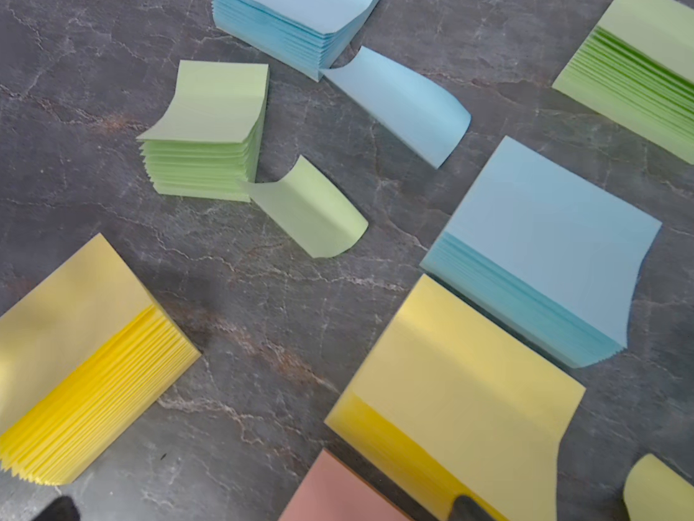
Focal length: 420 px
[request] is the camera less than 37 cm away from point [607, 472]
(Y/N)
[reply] Y
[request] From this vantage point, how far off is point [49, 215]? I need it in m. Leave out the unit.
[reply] 0.198
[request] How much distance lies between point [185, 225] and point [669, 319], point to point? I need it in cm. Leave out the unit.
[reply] 22.8
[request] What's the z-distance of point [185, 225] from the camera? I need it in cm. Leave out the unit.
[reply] 20.6
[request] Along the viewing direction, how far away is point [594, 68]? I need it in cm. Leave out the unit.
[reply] 25.2
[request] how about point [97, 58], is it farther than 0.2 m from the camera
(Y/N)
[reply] Y
